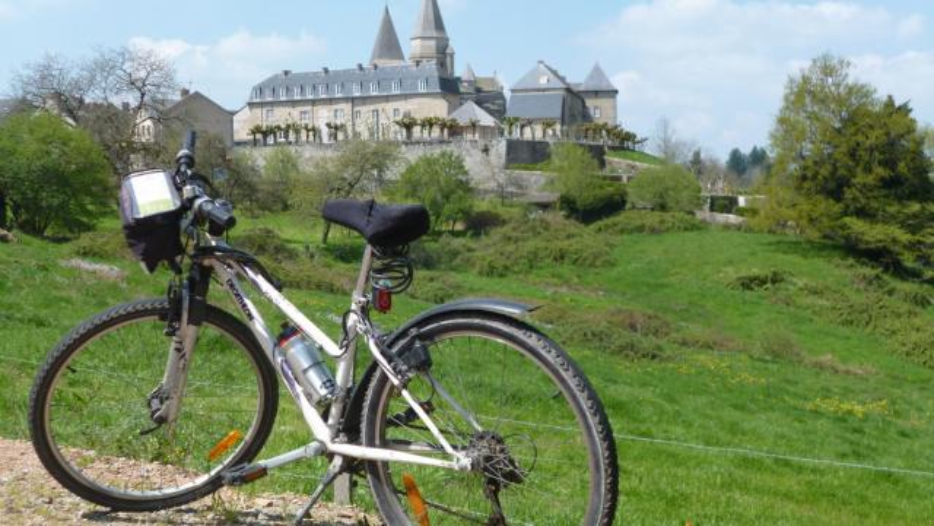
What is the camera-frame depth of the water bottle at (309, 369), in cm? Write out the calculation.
Opposite edges: (284, 323), (328, 403)
Physical size across the line of sight ≈ 38.8 cm
Apparent size = √((328 - 284)² + (403 - 323)²) = 91 px
Focal length ≈ 890 px
Distance = focal length × physical size / apparent size = 890 × 38.8 / 91 = 379.5 cm
